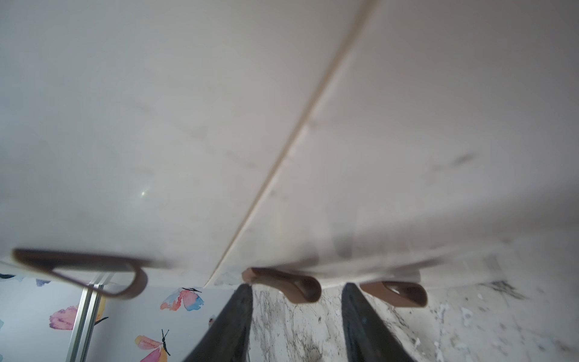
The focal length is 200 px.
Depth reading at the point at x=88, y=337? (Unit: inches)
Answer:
20 inches
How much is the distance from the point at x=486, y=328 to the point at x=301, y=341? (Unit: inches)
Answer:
10 inches
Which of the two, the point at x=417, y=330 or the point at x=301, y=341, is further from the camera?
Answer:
the point at x=301, y=341
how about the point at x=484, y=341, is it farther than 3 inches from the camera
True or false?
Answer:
true
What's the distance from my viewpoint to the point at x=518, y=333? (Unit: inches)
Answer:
4 inches
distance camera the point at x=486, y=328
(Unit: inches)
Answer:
5 inches
